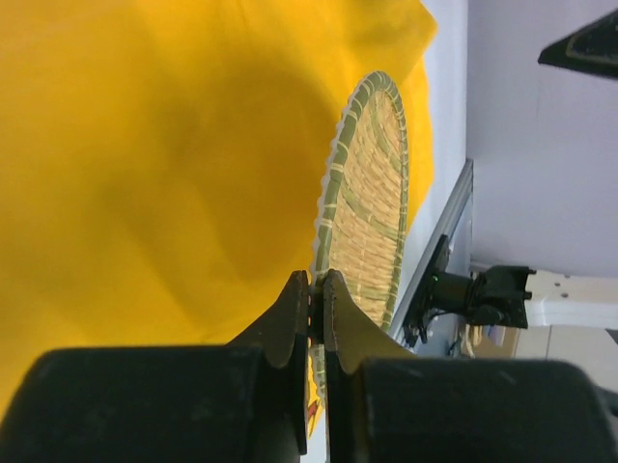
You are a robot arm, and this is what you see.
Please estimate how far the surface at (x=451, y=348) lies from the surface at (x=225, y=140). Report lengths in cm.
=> Just about 82.7 centimetres.
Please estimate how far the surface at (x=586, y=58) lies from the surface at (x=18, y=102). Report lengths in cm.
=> Just about 33.0 centimetres.
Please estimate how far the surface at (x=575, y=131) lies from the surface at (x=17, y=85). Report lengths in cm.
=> Just about 76.1 centimetres.
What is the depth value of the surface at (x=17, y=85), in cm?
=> The camera is 11.3 centimetres from the surface at (x=17, y=85).
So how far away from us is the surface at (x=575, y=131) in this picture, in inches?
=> Close to 25.1 inches.
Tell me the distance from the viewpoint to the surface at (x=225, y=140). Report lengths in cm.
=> The surface at (x=225, y=140) sits about 18.8 centimetres away.
